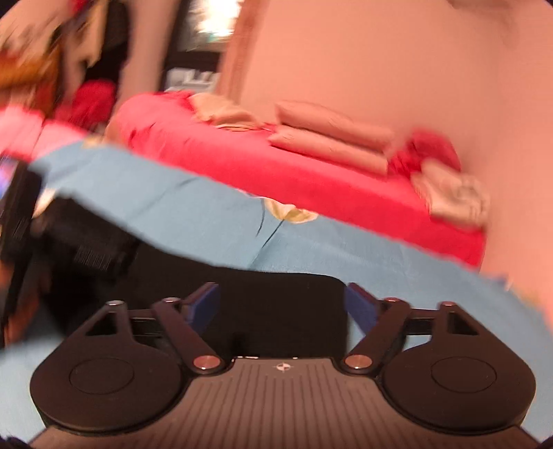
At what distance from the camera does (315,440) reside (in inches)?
1.31

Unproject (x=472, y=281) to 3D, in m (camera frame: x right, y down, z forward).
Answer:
(0.360, 0.110, 0.379)

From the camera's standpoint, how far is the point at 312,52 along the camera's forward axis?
4.209 feet

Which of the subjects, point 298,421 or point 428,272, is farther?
point 428,272

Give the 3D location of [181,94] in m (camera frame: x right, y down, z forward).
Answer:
(-0.569, -0.734, 1.263)

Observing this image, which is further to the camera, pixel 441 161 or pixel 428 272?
pixel 441 161

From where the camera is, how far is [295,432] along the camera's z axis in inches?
1.40

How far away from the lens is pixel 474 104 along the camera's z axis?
1.09m

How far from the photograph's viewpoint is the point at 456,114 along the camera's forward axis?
116.4cm

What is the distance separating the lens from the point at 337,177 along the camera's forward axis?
885mm

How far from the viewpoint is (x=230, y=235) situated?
386 mm

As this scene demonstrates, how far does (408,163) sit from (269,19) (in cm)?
121.8

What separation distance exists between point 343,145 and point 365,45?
79.3cm

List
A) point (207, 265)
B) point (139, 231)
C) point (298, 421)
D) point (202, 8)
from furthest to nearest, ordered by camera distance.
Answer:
point (202, 8) → point (139, 231) → point (207, 265) → point (298, 421)

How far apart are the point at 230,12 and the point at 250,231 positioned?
2.14m

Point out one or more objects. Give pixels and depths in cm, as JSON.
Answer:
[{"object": "pants", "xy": [283, 304], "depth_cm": 26.4}]

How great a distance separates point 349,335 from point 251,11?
181.0 centimetres

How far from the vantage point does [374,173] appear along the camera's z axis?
3.227ft
